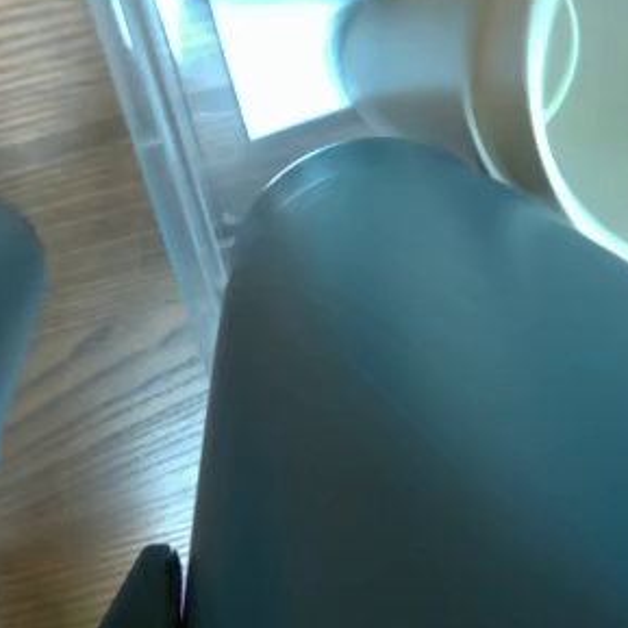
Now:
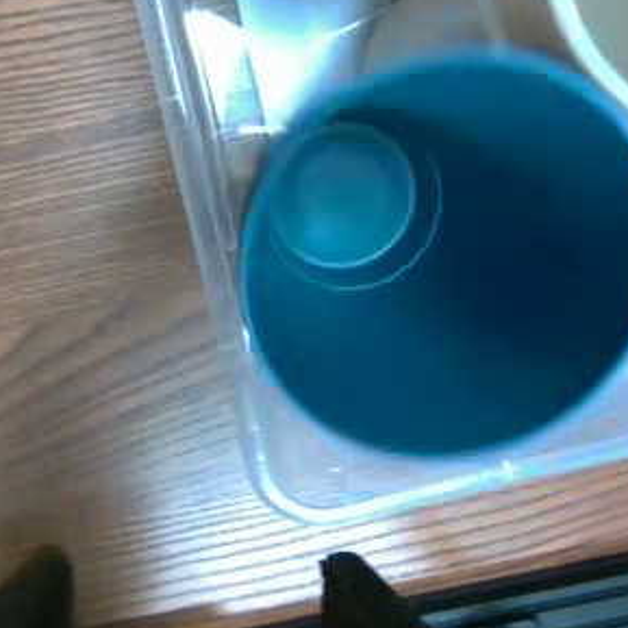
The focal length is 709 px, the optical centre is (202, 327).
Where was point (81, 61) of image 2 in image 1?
[37, 67]
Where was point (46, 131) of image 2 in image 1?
[5, 146]
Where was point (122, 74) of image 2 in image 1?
[83, 78]
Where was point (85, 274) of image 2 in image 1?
[60, 296]
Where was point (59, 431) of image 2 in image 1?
[46, 458]
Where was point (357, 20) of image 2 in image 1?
out of view
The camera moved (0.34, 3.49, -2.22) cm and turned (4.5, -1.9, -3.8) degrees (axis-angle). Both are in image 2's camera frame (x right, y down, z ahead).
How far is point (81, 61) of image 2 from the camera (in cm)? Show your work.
In image 1: (37, 67)
Lens distortion: small
Corrected for the turn = (37, 67) rotated by (-4.5, 1.9, 3.8) degrees = (81, 121)
Parallax in y = 121 - 61 = 60 px
Pixels from centre = 121 - 327 = -206 px
Depth = (focal length · move down - pixels from centre · move ahead) / parallax = (709 · 3.49 - (-206) · (-2.22)) / 60 = (2474.41 - 457.32) / 60 = 2017.09 / 60 = 33.6 cm
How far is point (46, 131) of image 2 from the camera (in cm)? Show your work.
In image 1: (5, 146)
Lens distortion: small
Corrected for the turn = (5, 146) rotated by (-4.5, 1.9, 3.8) degrees = (44, 194)
Parallax in y = 194 - 131 = 63 px
Pixels from centre = 194 - 327 = -133 px
Depth = (focal length · move down - pixels from centre · move ahead) / parallax = (709 · 3.49 - (-133) · (-2.22)) / 63 = (2474.41 - 295.26) / 63 = 2179.15 / 63 = 34.6 cm
